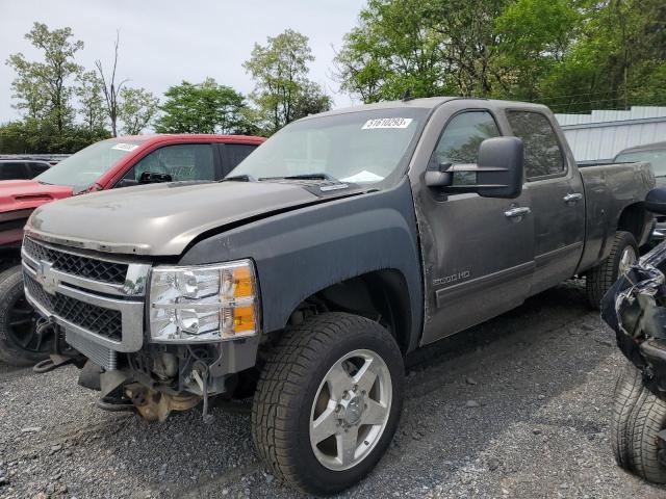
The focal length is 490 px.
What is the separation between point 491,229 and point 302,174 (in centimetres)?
122

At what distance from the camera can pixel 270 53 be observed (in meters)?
50.5

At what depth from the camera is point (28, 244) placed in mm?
2730

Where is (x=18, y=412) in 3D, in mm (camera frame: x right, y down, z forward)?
(-2024, 1047, 3170)

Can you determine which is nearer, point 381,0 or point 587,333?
point 587,333

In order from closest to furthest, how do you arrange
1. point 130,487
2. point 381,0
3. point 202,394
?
point 202,394 < point 130,487 < point 381,0

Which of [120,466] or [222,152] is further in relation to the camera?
[222,152]

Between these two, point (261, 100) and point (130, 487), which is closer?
point (130, 487)

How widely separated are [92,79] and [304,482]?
141 feet

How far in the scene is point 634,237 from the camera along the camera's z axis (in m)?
4.96

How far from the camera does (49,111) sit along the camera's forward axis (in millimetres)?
37312

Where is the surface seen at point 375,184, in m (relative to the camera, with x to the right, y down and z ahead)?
(0.23, -0.35, 2.64)

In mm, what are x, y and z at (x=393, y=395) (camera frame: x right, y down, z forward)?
(303, 727, 2453)

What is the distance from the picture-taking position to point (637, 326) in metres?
2.04

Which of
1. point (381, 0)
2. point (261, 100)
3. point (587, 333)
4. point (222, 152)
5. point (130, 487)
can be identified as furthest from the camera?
point (261, 100)

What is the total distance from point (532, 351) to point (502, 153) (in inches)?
82.4

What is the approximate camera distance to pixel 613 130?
16219 millimetres

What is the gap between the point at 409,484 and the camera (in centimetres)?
236

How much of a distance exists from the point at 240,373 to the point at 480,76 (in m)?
32.8

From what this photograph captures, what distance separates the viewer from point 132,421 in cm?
301

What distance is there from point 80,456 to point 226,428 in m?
0.77

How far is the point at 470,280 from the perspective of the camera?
2932 mm

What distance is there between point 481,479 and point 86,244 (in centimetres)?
212
